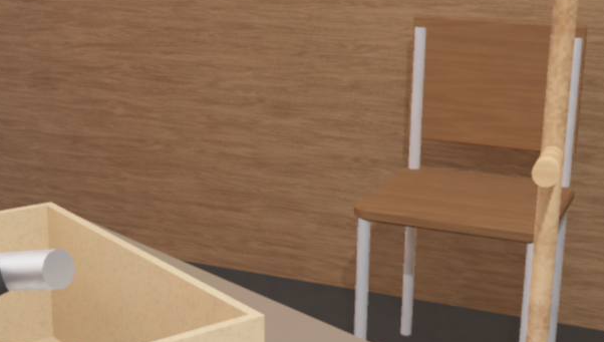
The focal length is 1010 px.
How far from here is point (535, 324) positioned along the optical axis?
467 millimetres

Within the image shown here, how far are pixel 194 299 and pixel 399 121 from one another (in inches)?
87.12

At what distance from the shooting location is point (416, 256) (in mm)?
2921

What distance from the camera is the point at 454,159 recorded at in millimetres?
2811

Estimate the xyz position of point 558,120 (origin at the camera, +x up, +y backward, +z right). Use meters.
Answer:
(0.022, -0.442, 0.113)

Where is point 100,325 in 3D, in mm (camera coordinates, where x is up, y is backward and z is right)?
(-121, -792, -157)

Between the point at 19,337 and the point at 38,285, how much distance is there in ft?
0.675

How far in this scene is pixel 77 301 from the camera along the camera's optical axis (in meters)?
0.820

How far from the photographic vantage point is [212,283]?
100.5cm

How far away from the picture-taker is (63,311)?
84.5cm

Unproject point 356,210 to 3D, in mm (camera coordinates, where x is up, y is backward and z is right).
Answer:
(-88, -2261, 122)

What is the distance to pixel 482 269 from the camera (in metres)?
2.851

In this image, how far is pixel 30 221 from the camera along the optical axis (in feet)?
2.736

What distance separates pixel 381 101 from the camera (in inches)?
112.40
